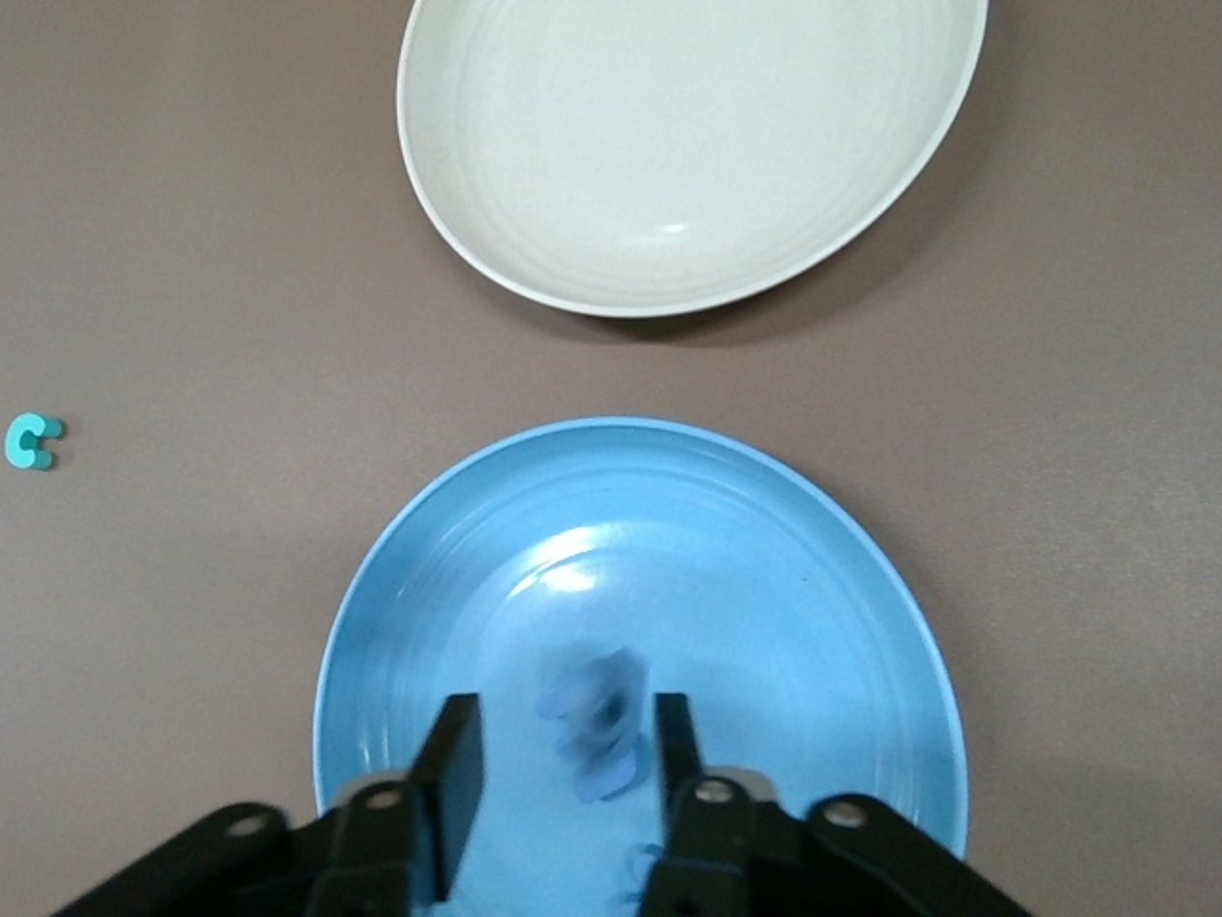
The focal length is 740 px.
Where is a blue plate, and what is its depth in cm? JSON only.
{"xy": [583, 539], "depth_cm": 25.4}
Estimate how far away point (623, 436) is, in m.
0.24
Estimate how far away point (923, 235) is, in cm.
24.4
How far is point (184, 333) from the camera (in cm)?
33.1
